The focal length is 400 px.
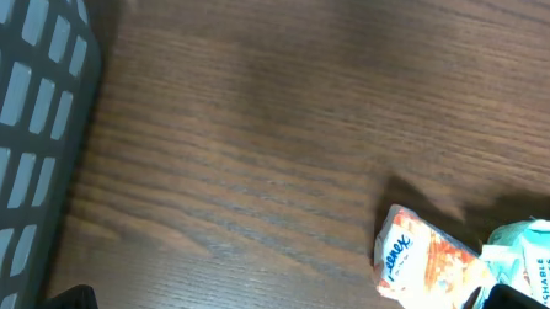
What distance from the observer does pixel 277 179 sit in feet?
0.856

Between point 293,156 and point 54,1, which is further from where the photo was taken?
point 293,156

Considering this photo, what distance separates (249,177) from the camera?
26.2 centimetres

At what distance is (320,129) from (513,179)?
0.435 feet

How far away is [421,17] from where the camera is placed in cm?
27.4

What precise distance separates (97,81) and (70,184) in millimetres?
70

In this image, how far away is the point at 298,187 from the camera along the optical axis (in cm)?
26.0

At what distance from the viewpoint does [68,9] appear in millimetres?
202

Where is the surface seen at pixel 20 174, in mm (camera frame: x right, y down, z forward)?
(-121, 9, 193)

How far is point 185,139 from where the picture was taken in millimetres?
266

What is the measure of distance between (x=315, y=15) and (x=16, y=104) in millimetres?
186

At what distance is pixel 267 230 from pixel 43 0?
0.170m

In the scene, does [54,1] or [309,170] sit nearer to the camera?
[54,1]

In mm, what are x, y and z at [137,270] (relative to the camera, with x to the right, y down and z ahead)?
(-88, 74, 255)

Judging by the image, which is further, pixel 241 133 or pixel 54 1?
pixel 241 133

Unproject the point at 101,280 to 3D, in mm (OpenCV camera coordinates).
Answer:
(-110, 80, 255)

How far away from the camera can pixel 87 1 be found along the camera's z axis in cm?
27.9

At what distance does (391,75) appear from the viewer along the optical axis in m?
0.269

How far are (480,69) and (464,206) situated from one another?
94 mm

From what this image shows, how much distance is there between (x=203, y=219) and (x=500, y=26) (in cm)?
24.1

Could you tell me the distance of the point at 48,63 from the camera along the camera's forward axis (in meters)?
0.194
